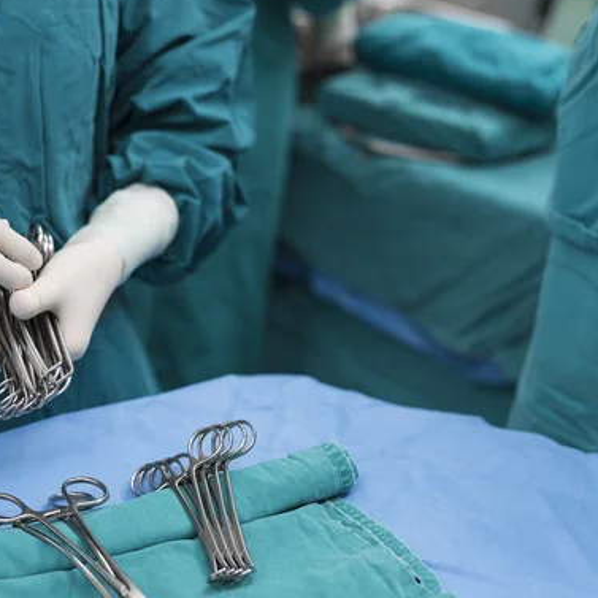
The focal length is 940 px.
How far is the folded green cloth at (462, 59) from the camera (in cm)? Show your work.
Opposite edges: (364, 26), (561, 88)
Real size: about 37.7 cm
Apparent size = sqrt((561 - 364)^2 + (88 - 26)^2) = 207 px
Distance = focal length * real size / apparent size = 940 * 37.7 / 207 = 171.2 cm
